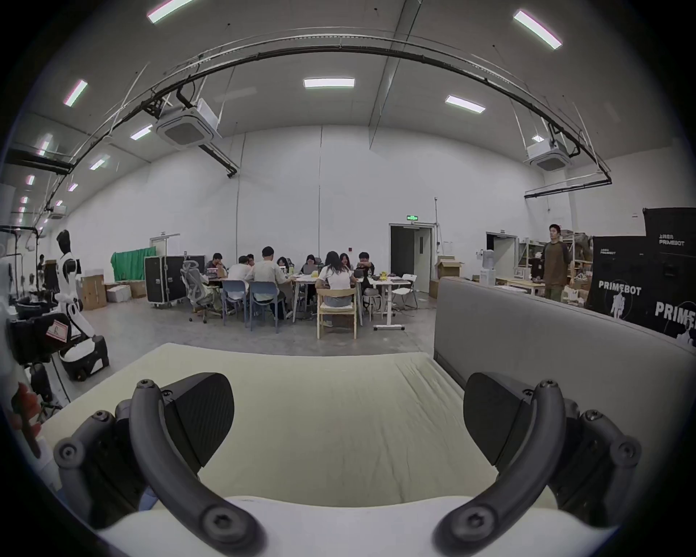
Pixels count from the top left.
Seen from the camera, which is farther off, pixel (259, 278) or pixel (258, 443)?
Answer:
pixel (259, 278)
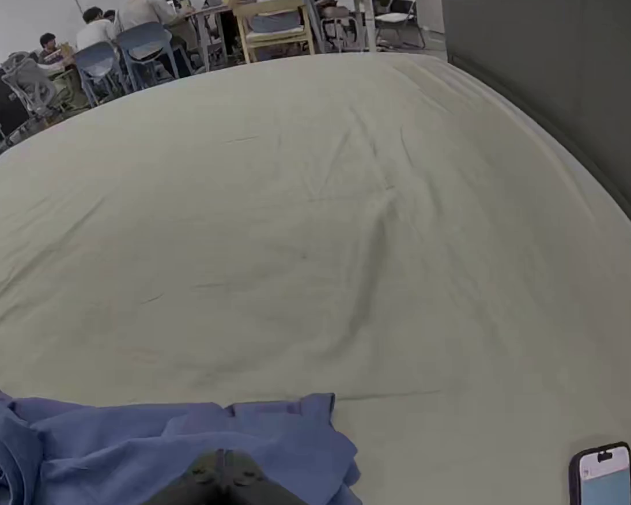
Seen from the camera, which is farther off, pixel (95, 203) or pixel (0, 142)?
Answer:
pixel (0, 142)
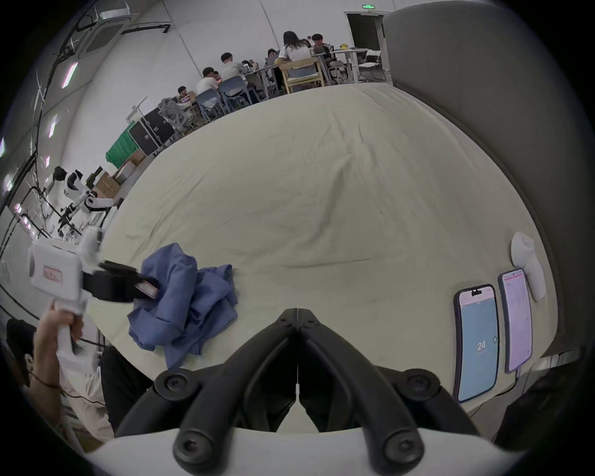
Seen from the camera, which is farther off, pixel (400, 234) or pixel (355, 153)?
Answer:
pixel (355, 153)
